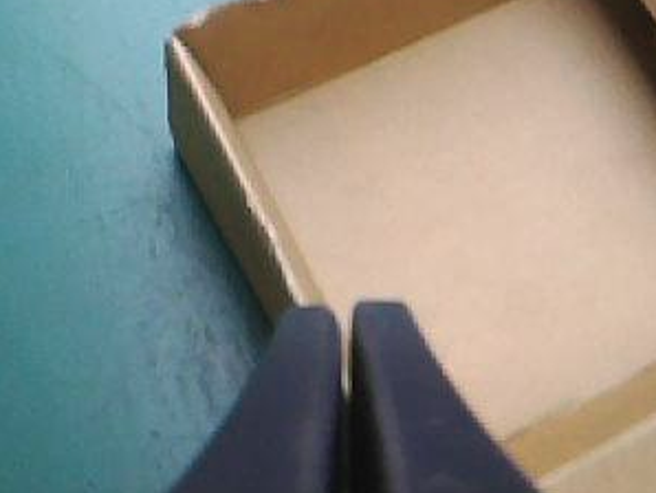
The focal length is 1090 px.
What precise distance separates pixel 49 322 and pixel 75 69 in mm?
112

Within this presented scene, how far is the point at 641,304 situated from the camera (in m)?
0.475

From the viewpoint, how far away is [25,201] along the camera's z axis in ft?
1.509

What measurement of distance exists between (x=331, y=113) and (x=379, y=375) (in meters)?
0.386

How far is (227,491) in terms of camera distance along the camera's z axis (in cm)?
8.3

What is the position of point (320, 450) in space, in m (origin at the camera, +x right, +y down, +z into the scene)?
(-0.001, 0.016, 0.089)

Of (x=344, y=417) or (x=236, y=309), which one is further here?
(x=236, y=309)

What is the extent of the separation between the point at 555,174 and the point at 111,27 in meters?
0.211

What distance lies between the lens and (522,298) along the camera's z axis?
470 mm

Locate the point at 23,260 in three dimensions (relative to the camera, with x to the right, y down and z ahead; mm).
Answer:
(-125, 5, 454)

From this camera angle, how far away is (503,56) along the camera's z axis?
497mm

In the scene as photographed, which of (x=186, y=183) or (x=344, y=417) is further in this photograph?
(x=186, y=183)

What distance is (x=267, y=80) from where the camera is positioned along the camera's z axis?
44.4 centimetres

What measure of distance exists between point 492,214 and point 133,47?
6.98 inches

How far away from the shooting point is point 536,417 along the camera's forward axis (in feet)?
1.503

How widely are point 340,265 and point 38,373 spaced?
0.419ft

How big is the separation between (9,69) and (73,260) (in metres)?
0.091

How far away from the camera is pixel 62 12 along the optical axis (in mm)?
484

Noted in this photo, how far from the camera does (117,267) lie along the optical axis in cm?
45.9

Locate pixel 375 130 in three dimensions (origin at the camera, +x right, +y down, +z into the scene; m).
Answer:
(0.021, -0.051, 0.480)
